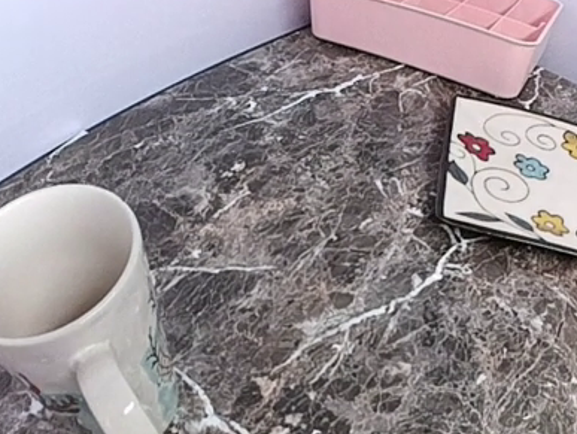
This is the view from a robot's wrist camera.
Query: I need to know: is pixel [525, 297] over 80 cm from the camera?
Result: no
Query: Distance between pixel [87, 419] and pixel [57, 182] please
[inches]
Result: about 11.5 in
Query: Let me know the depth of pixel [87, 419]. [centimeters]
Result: about 22.8 cm
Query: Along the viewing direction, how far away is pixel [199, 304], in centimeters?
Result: about 35.4 cm
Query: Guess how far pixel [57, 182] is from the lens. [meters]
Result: about 0.459 m
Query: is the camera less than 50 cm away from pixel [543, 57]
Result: no
